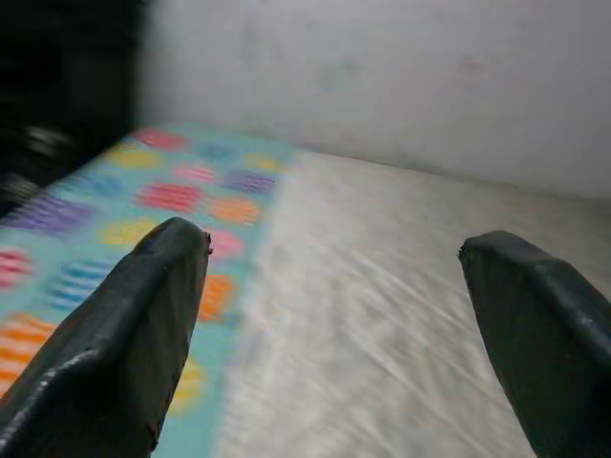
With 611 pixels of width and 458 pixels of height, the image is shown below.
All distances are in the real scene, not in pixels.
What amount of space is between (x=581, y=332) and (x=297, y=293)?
24.55 inches

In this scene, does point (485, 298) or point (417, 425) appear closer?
point (485, 298)

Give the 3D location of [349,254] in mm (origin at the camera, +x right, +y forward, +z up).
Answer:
(91, 813, -63)

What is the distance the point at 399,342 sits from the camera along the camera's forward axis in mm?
608

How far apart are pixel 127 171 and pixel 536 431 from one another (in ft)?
3.368

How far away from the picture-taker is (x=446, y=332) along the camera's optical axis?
2.114ft

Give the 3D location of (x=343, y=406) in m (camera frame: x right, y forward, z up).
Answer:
(0.047, 0.490, -0.230)

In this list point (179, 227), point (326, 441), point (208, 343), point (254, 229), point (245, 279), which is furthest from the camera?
point (254, 229)

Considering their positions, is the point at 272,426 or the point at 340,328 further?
the point at 340,328

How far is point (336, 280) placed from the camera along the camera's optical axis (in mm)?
726

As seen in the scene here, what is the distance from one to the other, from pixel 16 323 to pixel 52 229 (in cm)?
25.0

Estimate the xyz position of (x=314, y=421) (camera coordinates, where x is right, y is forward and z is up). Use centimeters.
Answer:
(1.0, 46.6, -23.6)

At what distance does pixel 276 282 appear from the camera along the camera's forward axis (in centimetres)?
68.9

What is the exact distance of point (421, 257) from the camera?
2.796 feet

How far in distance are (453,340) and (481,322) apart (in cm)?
59.1

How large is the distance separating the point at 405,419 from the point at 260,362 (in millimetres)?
199

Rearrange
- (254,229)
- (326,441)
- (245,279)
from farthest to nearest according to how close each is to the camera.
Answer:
(254,229), (245,279), (326,441)

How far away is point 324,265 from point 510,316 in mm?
683

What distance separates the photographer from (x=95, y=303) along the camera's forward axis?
0.062m

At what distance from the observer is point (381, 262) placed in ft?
2.633

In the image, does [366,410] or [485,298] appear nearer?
[485,298]

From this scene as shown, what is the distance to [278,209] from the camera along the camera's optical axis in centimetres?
93.8

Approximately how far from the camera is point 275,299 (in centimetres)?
65.2
